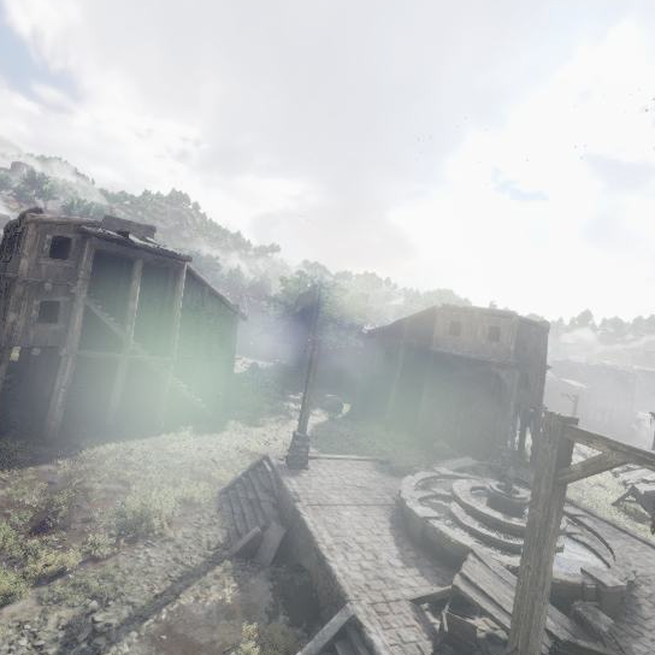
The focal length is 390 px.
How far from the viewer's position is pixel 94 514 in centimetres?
1182

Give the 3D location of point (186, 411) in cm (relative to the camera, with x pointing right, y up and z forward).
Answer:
(-861, -507, 2331)

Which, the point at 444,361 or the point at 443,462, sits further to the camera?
the point at 444,361

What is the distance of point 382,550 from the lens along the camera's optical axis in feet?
33.2

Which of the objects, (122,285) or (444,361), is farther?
(444,361)

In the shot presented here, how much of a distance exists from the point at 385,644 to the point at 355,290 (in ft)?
103

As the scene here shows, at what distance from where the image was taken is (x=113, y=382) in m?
20.3

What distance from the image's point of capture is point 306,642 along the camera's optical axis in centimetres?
873

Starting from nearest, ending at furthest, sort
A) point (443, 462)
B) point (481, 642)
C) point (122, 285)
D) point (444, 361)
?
point (481, 642) < point (443, 462) < point (122, 285) < point (444, 361)

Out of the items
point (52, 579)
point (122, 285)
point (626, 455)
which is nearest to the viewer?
point (626, 455)

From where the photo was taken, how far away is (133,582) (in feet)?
31.2

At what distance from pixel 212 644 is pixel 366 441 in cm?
1777

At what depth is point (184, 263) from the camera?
2022 cm

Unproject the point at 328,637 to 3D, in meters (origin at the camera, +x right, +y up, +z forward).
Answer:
(0.00, -5.88, 7.50)

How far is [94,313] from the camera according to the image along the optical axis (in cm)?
1763

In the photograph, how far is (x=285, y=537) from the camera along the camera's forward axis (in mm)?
11642

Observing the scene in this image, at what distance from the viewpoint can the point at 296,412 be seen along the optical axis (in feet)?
88.7

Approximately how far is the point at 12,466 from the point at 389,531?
13.9m

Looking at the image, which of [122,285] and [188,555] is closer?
[188,555]

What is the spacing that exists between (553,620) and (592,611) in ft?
3.39

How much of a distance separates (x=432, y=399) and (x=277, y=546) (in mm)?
18668

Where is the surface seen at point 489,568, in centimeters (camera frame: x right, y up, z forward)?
(347, -519, 856)

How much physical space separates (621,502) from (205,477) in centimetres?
2159
